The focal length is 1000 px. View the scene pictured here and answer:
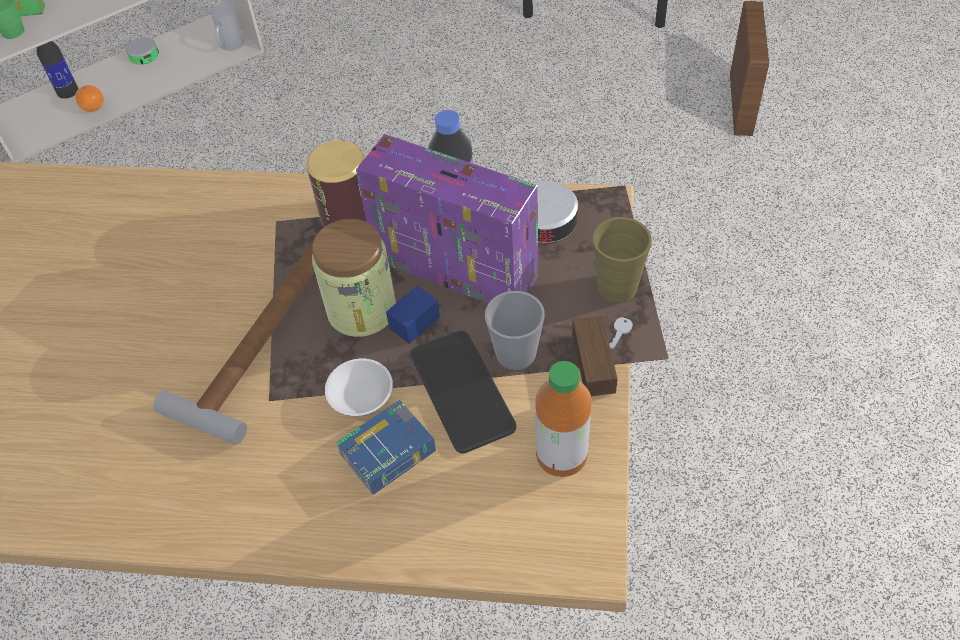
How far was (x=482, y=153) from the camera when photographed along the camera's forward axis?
258.6cm

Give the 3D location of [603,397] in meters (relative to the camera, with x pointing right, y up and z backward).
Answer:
(0.143, -0.089, -1.158)

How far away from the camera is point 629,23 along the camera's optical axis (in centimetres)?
287.0

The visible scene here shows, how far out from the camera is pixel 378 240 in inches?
45.15

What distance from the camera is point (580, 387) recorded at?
1.006 m

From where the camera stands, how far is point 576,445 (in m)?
1.050

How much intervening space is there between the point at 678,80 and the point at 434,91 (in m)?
0.662

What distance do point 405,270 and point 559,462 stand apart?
0.348 meters

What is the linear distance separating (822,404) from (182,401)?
141.7 cm

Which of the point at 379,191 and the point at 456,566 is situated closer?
the point at 456,566

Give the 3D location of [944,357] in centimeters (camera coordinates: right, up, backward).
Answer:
(99.4, -8.0, -214.7)

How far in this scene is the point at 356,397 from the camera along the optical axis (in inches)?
46.05

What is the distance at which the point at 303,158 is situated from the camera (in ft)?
8.555

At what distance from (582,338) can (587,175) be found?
4.633ft

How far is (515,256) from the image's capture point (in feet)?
3.787

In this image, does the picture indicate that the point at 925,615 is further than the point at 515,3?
No

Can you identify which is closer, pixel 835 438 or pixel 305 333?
pixel 305 333
